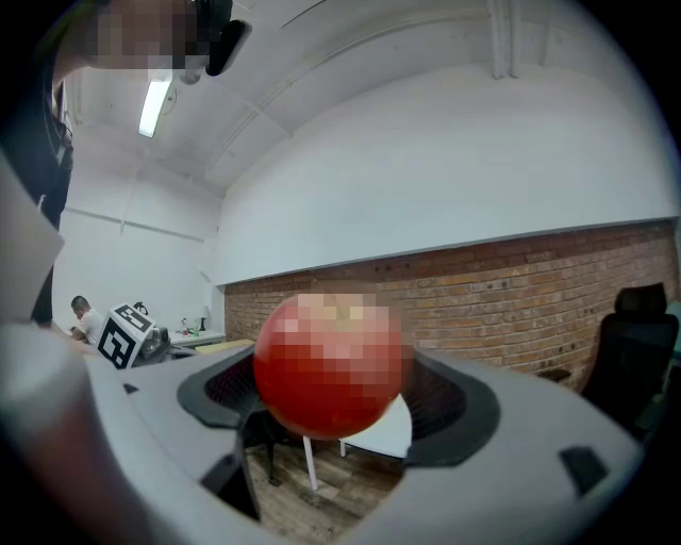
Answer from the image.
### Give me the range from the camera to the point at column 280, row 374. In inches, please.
Roughly 2.2 inches.

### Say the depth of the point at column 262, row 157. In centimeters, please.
That's 166.6 centimeters.

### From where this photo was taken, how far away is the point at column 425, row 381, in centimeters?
I'd estimate 6.1 centimeters.

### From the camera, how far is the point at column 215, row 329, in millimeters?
The depth is 1935 millimeters.

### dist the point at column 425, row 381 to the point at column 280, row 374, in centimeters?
Roughly 6.6 centimeters.

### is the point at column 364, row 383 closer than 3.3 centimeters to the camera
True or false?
false

